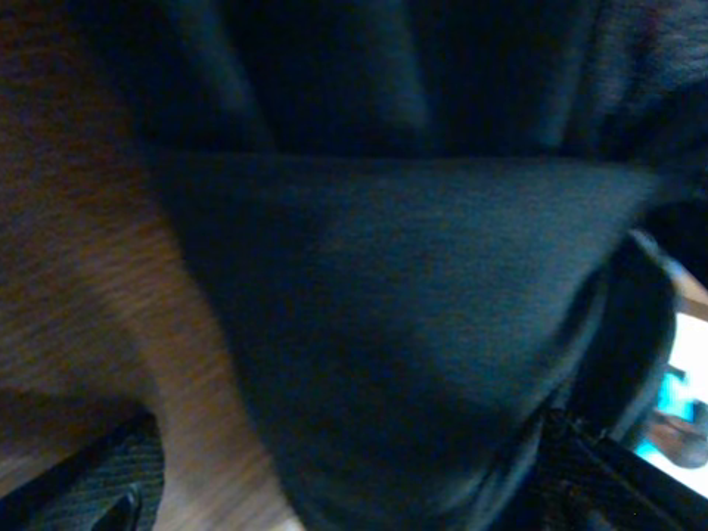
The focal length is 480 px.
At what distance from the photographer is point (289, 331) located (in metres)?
0.083

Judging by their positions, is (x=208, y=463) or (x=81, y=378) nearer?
(x=81, y=378)

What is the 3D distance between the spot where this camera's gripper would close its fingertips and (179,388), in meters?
0.037

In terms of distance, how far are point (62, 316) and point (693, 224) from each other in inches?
6.86

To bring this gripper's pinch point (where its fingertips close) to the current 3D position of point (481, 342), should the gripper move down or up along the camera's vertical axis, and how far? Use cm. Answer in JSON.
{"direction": "up", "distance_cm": 2.1}

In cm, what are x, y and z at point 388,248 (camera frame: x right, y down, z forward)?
(0.5, -0.3, 7.3)

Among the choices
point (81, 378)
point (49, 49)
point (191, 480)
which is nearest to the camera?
point (49, 49)

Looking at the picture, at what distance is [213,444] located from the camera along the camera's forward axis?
0.114 m

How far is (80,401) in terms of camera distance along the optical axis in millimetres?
83

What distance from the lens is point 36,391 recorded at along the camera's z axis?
0.077m

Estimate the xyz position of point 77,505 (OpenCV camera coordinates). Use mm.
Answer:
(-40, 34, 68)

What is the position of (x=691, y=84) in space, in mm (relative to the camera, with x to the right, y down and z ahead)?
(76, -41, 107)

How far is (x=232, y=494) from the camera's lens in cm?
12.7

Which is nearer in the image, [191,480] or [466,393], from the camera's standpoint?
[466,393]

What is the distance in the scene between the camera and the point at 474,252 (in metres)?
0.075

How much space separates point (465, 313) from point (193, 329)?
54 mm

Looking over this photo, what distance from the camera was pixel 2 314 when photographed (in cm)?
6.9

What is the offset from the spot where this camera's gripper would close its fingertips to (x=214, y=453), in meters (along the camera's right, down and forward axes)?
(-0.033, 0.012, 0.020)

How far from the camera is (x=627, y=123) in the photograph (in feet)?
0.367

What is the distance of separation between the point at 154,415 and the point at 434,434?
0.181 ft

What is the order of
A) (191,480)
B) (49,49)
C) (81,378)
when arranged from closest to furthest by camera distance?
(49,49)
(81,378)
(191,480)

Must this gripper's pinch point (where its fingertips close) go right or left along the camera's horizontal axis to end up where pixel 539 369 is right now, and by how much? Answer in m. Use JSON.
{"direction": "right", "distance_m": 0.035}

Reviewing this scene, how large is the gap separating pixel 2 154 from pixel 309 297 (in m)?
0.046

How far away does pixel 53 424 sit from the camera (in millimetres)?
81

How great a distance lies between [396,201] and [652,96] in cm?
8.0

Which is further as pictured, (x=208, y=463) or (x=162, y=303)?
(x=208, y=463)
